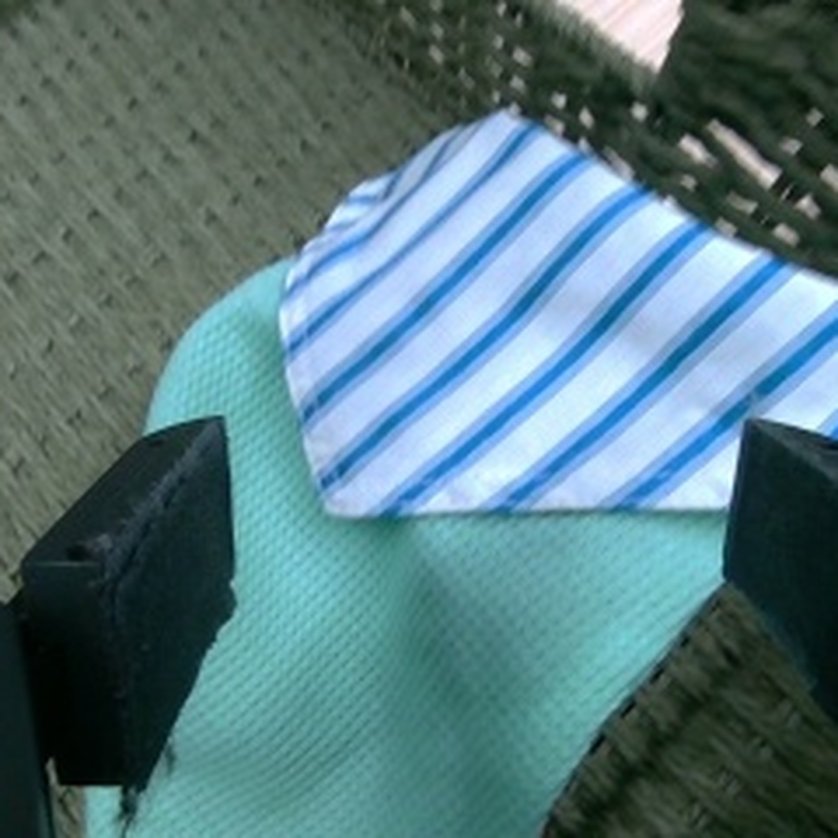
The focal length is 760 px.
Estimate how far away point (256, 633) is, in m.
0.161
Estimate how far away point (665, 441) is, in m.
0.134
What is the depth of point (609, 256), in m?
0.137
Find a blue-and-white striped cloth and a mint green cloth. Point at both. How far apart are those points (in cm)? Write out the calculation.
Blue-and-white striped cloth: at (567, 361), depth ≈ 14.2 cm
Mint green cloth: at (427, 682), depth ≈ 14.9 cm
Offset across the image ≈ 6.8 cm
Depth offset = 14.9 - 14.2 = 0.7 cm
Straight-line distance = √(offset across the image² + depth offset²) = √(6.8² + 0.7²) = 6.8 cm
